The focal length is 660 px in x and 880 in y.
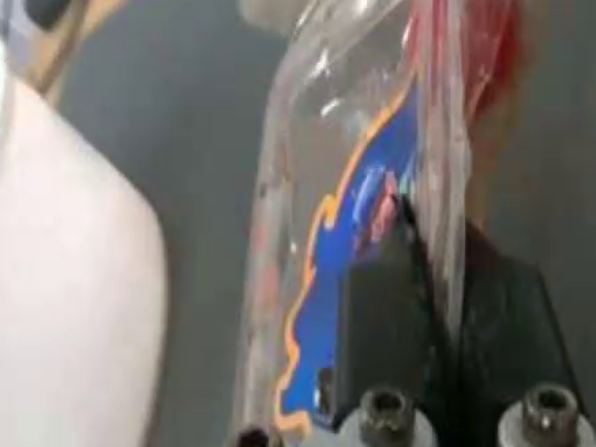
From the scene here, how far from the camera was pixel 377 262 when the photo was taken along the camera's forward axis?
0.389 feet

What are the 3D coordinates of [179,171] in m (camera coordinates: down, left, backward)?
(-0.020, 0.059, -0.349)

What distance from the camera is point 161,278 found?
0.997 feet

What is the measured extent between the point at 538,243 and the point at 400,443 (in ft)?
0.311

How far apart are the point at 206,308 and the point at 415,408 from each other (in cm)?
20.0

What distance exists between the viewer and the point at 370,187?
0.142m

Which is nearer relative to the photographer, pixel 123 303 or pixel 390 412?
pixel 390 412

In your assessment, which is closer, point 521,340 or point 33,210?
point 521,340

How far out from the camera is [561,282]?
0.158 meters

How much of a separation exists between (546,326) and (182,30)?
0.339 m

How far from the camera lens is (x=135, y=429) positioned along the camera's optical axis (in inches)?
10.63

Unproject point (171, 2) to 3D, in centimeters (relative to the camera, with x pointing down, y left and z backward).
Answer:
(-10.8, 8.0, -44.6)

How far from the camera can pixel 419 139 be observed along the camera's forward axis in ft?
0.437

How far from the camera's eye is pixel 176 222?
13.07 inches

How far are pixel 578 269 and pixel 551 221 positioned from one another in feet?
0.045

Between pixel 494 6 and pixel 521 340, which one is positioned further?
pixel 494 6

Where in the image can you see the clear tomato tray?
(367,100)

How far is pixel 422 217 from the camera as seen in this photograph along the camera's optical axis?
126mm
